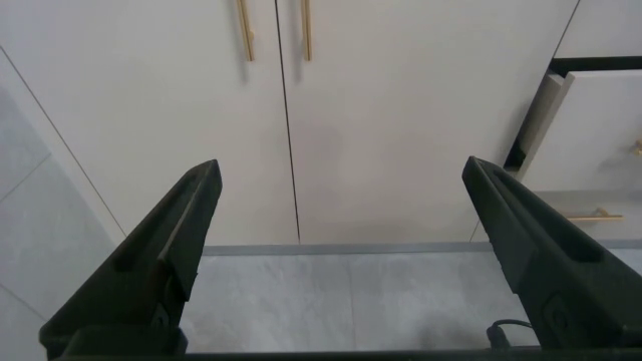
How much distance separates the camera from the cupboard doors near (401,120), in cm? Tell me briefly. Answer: Around 47.8 cm.
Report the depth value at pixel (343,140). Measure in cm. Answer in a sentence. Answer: That's 51.6 cm.
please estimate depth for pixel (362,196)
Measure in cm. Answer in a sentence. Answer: I'd say 61.8 cm.
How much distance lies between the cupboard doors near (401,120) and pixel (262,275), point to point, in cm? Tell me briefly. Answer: Estimated: 47.3 cm.
